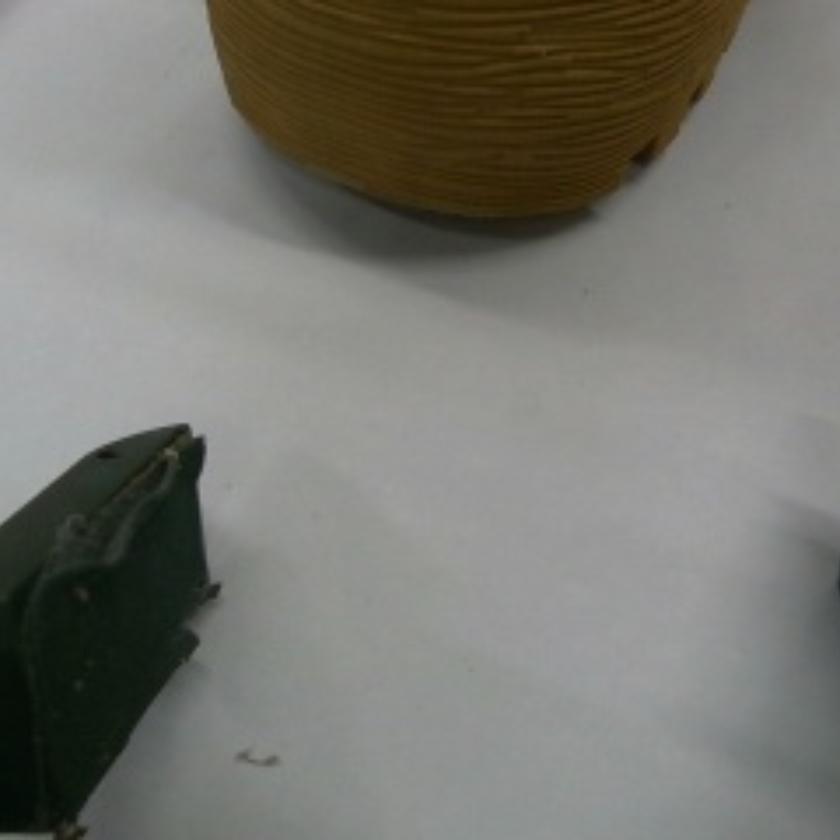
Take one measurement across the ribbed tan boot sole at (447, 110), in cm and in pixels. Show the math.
Actual size ≈ 7.5 cm
Edge pixels: (236, 110), (691, 110)
Size in pixels = 691 - 236 = 455 px
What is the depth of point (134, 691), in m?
0.071
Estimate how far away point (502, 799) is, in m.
0.089
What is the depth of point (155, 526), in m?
0.074
